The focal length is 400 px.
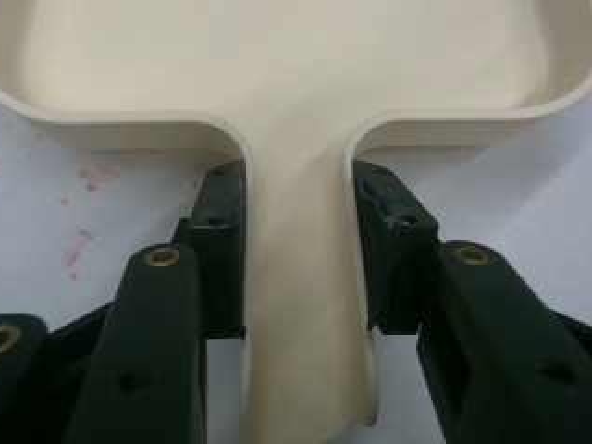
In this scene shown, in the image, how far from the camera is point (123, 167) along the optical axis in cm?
12.5

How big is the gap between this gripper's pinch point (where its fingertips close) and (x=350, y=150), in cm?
2.1

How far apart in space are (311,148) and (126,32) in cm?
6.9

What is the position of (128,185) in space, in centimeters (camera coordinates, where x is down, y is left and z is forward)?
(-1.1, 5.3, 12.3)

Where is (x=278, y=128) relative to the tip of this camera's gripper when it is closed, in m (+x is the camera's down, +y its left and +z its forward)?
(-0.022, 0.004, 0.008)

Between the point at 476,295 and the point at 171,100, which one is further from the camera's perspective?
the point at 171,100

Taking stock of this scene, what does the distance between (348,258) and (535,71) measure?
8.8cm

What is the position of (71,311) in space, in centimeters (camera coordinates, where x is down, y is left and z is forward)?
(2.6, 6.6, 11.4)

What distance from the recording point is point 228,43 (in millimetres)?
124

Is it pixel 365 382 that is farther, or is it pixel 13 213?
pixel 13 213

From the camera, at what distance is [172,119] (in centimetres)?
9.2

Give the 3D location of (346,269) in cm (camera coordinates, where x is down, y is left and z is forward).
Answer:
(1.1, -1.2, 9.8)

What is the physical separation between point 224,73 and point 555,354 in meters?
0.107

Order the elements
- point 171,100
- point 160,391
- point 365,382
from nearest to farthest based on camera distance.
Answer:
point 160,391 → point 365,382 → point 171,100

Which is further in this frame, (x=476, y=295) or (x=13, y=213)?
(x=13, y=213)

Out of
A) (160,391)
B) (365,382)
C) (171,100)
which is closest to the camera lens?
(160,391)

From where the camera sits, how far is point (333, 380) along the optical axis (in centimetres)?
9.3

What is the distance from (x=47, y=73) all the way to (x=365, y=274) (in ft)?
0.361

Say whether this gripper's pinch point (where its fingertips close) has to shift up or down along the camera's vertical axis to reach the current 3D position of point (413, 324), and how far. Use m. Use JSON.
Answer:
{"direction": "down", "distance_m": 0.025}

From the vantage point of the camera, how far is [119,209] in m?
0.121

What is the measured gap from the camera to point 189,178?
0.411 ft

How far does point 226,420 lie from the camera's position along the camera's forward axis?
4.35 inches

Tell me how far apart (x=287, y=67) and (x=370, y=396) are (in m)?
0.094

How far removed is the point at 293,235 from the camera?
0.105m

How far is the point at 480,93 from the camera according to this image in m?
0.125

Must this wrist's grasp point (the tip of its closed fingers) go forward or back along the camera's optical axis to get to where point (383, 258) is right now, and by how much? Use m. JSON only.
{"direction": "back", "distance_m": 0.031}

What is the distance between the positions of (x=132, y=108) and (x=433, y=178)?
95 millimetres
